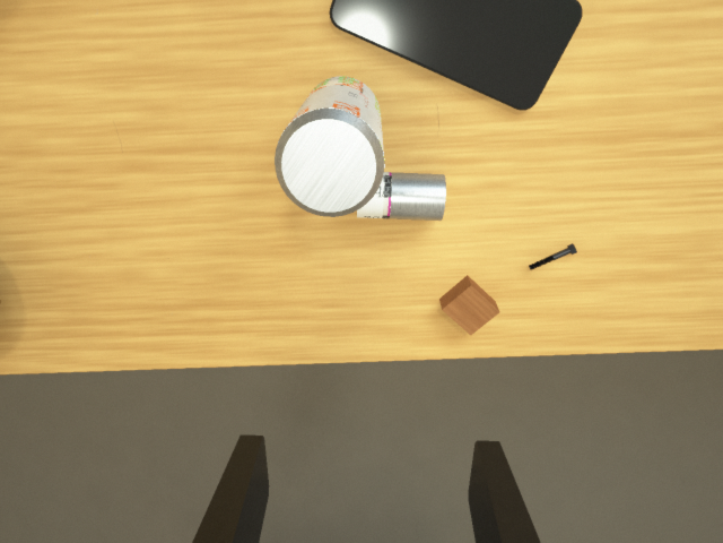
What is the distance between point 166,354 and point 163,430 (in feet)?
3.396

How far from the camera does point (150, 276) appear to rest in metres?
0.432

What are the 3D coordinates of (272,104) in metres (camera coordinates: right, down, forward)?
(-0.062, -0.116, 0.370)

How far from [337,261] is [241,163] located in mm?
105

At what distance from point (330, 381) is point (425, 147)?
99.5 cm

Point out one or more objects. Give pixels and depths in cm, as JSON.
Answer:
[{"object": "can", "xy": [332, 149], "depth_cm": 24.9}, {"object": "block", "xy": [469, 306], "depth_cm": 41.9}, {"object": "phone", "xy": [470, 40], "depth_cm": 34.2}, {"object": "bolt", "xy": [555, 256], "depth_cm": 41.2}, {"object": "battery", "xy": [408, 197], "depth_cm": 36.5}]

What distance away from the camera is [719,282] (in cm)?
42.6

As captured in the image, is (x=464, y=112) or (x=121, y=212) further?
(x=121, y=212)

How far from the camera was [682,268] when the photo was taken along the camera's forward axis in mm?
421

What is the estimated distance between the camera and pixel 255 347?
18.17 inches

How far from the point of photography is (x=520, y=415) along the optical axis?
134.0 cm

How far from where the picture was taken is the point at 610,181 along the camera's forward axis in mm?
391

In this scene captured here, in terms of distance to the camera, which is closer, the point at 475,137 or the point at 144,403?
the point at 475,137

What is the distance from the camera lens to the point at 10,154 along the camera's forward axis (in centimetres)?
38.9

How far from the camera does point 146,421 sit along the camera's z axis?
1.369 metres

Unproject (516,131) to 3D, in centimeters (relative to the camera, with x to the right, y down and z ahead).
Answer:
(11.0, -9.8, 37.6)

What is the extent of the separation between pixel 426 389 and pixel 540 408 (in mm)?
293

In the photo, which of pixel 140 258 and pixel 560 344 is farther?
pixel 560 344
